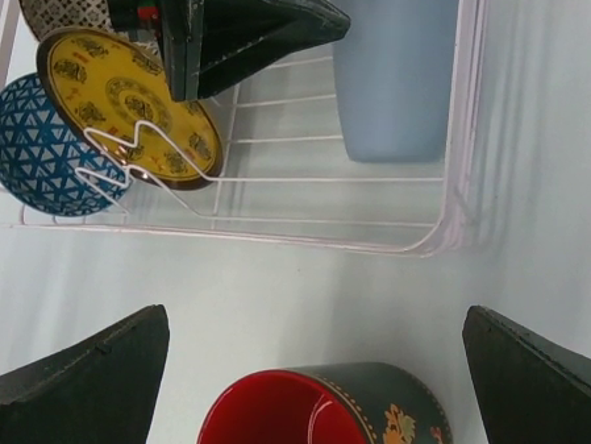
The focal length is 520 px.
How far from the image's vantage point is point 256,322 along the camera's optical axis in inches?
15.36

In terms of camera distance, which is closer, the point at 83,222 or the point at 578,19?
the point at 578,19

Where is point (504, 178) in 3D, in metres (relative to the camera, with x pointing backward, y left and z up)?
(-0.304, -0.125, 0.026)

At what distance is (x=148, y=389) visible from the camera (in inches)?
5.22

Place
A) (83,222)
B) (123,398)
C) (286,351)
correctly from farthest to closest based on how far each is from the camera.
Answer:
(83,222) → (286,351) → (123,398)

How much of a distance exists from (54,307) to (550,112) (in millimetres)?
498

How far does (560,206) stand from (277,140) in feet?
0.697

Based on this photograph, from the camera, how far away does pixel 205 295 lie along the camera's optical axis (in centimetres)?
42.5

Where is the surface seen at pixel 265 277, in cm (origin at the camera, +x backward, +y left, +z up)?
(-39.3, 2.3, -4.2)

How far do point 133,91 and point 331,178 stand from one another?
158 millimetres

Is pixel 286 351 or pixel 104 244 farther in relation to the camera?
pixel 104 244

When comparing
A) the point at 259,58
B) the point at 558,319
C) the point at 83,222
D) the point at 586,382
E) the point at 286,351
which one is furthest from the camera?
the point at 83,222

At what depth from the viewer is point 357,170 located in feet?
1.194

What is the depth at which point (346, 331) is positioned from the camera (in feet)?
1.132

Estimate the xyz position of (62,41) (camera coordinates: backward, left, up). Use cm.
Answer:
(-36.3, 15.7, 12.1)

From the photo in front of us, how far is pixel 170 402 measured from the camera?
426 millimetres

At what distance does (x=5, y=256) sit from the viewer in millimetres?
624

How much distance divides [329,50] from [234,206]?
141mm

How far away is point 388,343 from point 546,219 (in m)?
0.121

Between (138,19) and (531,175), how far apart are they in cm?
22.3

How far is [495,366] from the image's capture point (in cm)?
12.1

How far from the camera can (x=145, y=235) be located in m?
0.483

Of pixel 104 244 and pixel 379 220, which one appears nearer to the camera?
pixel 379 220
